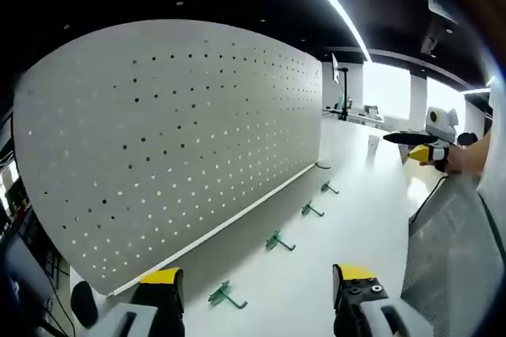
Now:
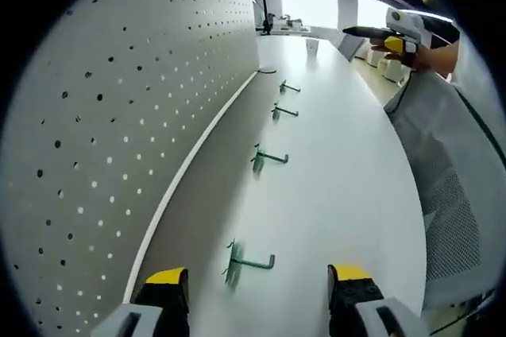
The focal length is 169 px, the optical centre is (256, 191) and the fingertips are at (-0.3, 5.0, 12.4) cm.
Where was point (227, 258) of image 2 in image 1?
[219, 289]
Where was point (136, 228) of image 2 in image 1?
[161, 250]
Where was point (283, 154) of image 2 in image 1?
[292, 244]
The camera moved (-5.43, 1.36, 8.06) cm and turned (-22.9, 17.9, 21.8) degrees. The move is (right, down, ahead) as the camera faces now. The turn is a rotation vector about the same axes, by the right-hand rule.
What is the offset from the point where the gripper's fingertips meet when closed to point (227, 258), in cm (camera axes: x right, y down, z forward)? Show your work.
Same point in image 1: (219, 289)
Lens distortion: too large to triangulate
Depth ≈ 15.7 cm
Right of the camera ≈ -2.9 cm
Down from the camera ≈ 6.7 cm
From the fingertips = (right, down, depth) - fingertips = (-2.9, 6.7, 15.7) - (-0.3, 5.0, 12.4) = (-2.6, 1.7, 3.3) cm
Would the fingertips close on that exact spot? no
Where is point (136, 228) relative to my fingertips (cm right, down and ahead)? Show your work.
Same point in image 1: (161, 250)
Lens distortion: too large to triangulate
Depth ≈ 14.8 cm
Right of the camera ≈ -13.3 cm
Down from the camera ≈ 4.1 cm
From the fingertips = (right, down, depth) - fingertips = (-13.3, 4.1, 14.8) - (-0.3, 5.0, 12.4) = (-13.0, -0.9, 2.4) cm
Would the fingertips close on that exact spot? no
